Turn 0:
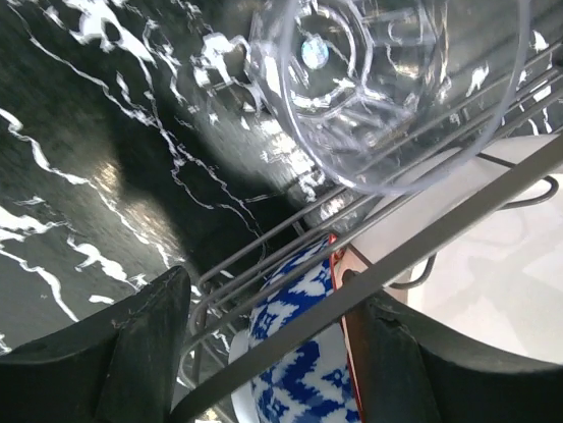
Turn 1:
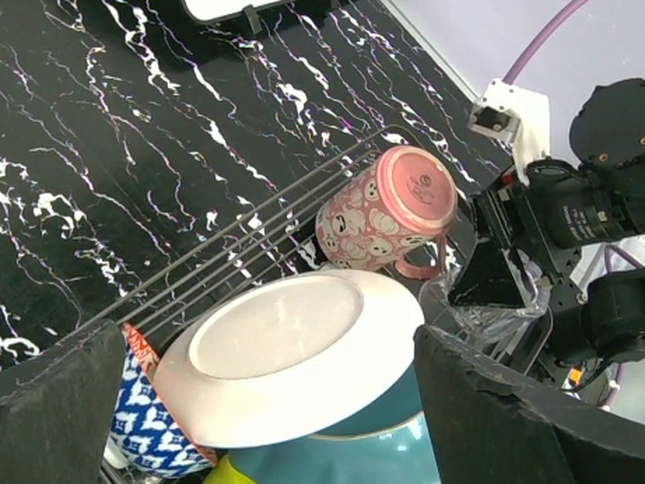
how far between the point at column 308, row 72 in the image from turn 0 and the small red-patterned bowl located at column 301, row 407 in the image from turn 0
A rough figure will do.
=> Around 0.15 meters, point to point.
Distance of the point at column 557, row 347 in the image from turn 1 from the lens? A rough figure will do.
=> 0.64 meters or so.
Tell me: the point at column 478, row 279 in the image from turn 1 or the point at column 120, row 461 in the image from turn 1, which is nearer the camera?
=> Going with the point at column 120, row 461 in the image from turn 1.
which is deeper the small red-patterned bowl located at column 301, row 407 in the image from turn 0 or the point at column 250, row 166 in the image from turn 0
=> Farther: the point at column 250, row 166 in the image from turn 0
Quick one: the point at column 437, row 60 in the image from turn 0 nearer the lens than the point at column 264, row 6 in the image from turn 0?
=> no
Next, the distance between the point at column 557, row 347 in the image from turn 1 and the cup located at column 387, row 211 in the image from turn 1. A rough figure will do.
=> About 0.31 meters.
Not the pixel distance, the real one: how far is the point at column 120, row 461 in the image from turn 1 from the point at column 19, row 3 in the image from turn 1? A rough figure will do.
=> Looks like 0.46 meters.
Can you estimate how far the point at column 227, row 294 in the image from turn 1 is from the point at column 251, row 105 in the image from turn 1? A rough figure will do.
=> I get 0.23 meters.
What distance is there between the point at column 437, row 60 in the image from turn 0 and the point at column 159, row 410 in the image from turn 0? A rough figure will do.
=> It's about 0.22 meters.
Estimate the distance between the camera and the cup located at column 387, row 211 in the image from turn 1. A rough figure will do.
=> About 0.48 meters from the camera.
